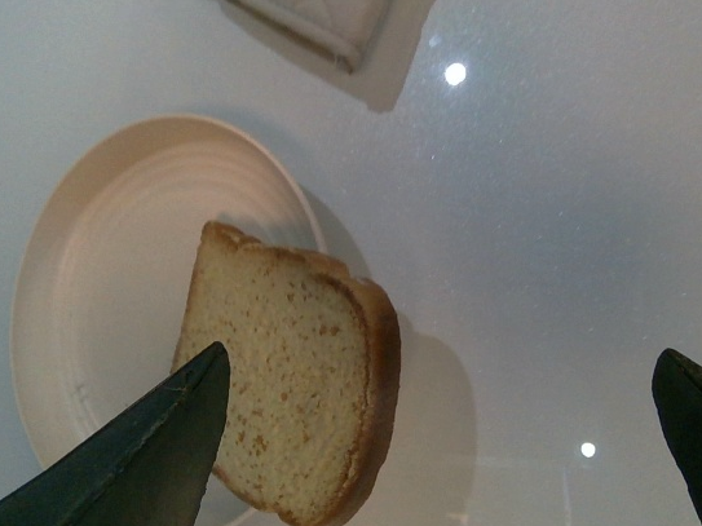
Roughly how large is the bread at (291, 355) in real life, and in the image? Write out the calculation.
Real size ≈ 10.6 cm
Edge pixels: (258, 508), (314, 252)
Size in the image = sqrt((314 - 258)^2 + (508 - 252)^2) = 262 px
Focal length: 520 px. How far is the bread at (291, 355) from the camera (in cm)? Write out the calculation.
Depth = focal length * real size / size in the image = 520 * 10.6 / 262 = 21.0 cm
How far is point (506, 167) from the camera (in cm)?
24.9
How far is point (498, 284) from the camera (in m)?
0.244
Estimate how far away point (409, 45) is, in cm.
27.4
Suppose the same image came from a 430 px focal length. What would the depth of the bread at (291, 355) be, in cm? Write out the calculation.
Depth = focal length * real size / size in the image = 430 * 10.6 / 262 = 17.4 cm
